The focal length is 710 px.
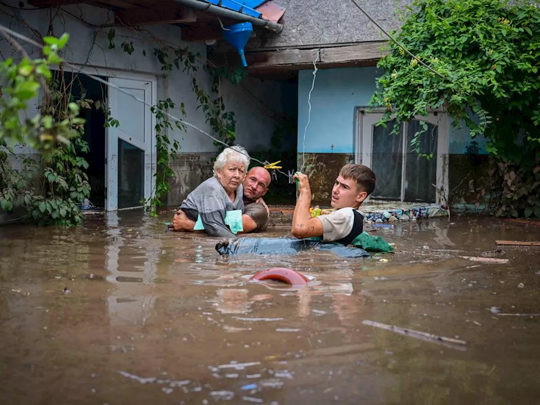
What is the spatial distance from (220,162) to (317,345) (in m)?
4.50

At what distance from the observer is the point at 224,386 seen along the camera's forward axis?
11.6 feet

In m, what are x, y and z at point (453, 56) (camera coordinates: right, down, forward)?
(2.70, -2.15, 10.54)

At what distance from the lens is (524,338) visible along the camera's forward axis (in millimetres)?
4470

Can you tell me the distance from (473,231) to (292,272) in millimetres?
4924

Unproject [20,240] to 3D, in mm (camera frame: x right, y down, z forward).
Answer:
(-2923, 441, 8309)

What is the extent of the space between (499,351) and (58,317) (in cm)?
278

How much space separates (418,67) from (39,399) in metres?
8.46

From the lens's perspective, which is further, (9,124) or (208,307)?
(208,307)

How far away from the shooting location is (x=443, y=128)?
1247cm

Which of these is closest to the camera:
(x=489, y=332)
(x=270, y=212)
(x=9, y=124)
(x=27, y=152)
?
(x=9, y=124)

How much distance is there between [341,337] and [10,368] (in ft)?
6.27

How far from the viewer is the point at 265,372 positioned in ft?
12.3

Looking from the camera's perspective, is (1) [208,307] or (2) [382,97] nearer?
(1) [208,307]

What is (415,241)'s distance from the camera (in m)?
8.86

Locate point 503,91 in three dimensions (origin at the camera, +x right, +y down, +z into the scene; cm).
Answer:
(335, -159, 1027)

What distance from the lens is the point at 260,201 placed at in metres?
9.29

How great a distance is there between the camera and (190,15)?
35.3 feet

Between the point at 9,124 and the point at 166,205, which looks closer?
the point at 9,124

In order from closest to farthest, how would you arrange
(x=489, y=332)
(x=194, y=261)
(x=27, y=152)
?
(x=489, y=332) → (x=194, y=261) → (x=27, y=152)

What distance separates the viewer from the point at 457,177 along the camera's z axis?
12.3 meters

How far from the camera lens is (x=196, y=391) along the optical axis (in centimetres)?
348

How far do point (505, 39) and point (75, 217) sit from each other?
6.67 m
